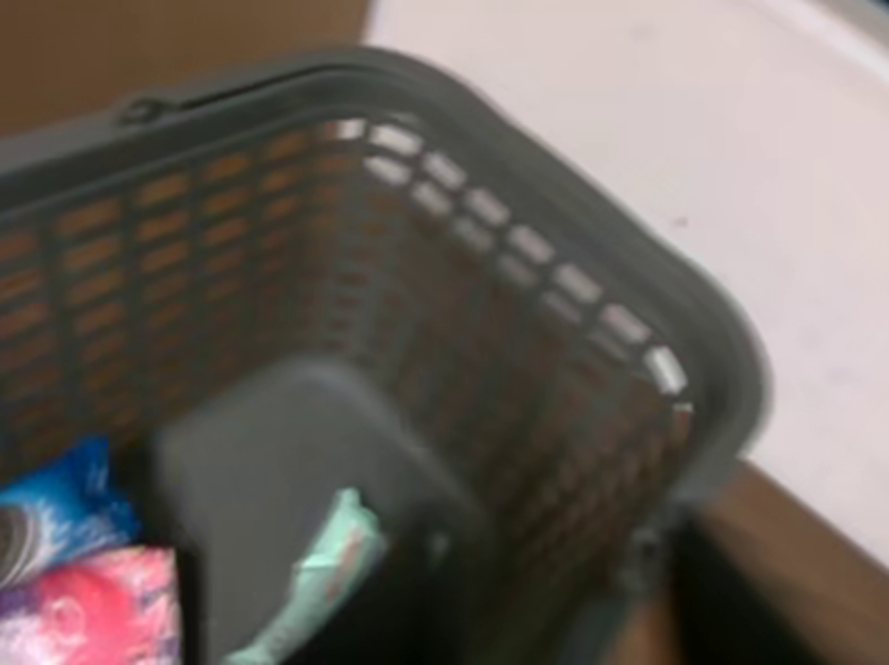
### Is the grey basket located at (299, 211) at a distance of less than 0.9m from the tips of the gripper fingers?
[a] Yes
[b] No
a

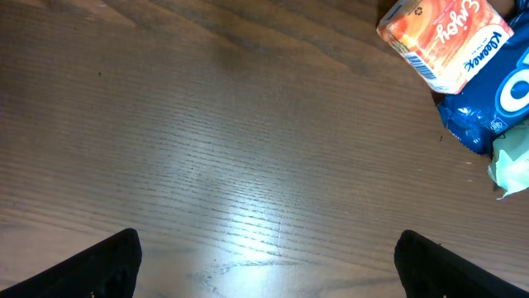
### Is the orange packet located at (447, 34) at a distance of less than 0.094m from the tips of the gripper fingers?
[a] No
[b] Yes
a

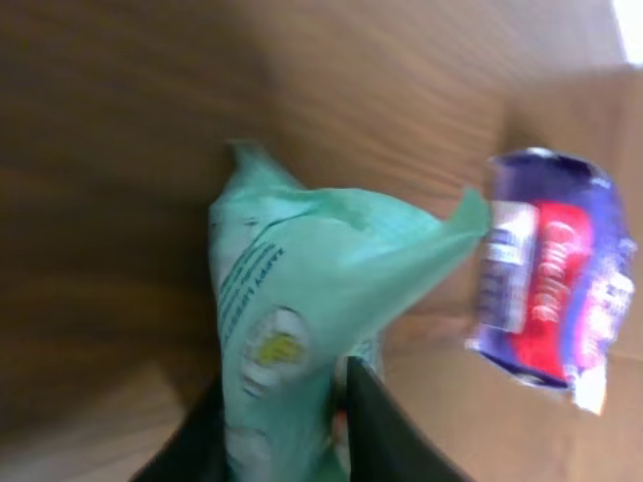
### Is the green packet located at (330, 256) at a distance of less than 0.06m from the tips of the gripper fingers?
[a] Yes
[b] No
a

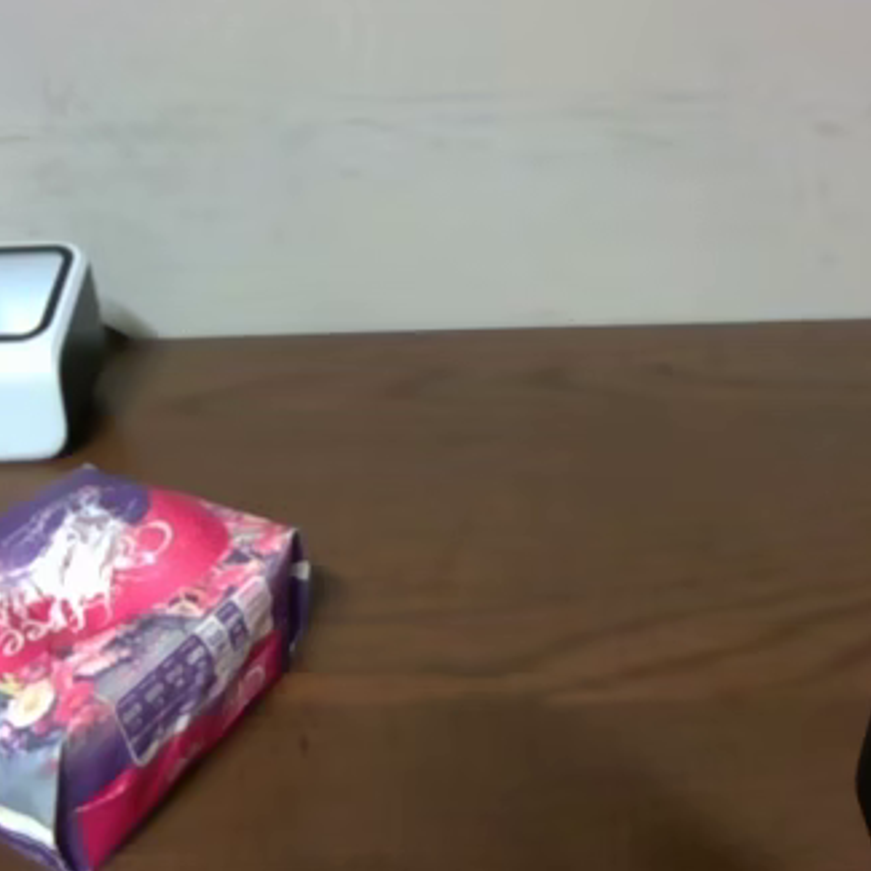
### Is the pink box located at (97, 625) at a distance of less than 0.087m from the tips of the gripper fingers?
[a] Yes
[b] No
b

